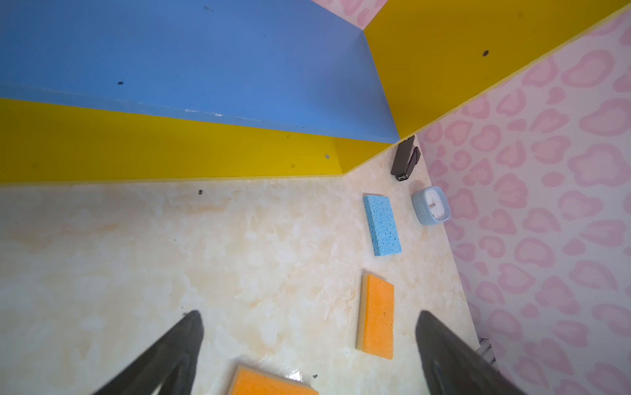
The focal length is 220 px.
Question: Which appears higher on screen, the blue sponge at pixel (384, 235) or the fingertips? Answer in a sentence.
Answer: In the image, the blue sponge at pixel (384, 235) appears higher than the fingertips.

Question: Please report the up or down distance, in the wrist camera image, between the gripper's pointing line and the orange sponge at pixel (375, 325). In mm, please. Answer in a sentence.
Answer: I'd say 260 millimetres down.

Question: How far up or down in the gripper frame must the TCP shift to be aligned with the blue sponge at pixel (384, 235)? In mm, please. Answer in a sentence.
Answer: Move the gripper 188 millimetres down.

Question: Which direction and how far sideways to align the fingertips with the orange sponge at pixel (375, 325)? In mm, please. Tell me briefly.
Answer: Around 118 millimetres right.

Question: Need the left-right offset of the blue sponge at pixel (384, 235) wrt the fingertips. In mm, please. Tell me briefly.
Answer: Estimate: 167 millimetres right.

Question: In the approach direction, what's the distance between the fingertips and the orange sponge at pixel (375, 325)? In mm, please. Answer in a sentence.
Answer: It's 179 millimetres.

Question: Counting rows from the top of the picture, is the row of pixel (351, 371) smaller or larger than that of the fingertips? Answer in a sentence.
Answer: The row number is larger for pixel (351, 371).

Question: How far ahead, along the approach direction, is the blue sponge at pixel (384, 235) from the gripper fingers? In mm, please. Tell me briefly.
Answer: 319 millimetres or so.

